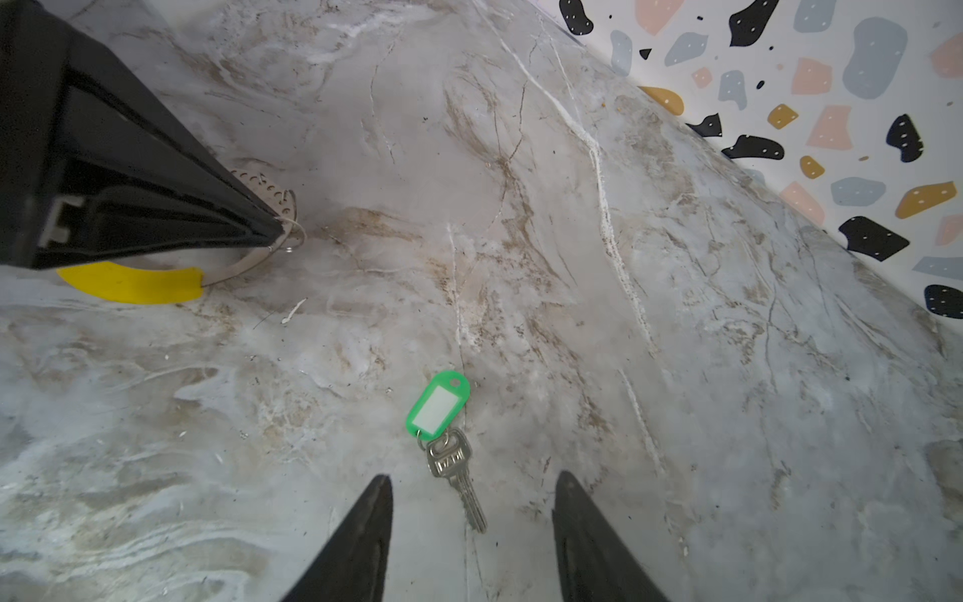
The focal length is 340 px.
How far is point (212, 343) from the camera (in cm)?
19.0
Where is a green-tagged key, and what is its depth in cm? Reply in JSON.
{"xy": [446, 394], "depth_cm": 18.2}
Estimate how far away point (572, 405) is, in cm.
22.5
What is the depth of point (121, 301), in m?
0.19
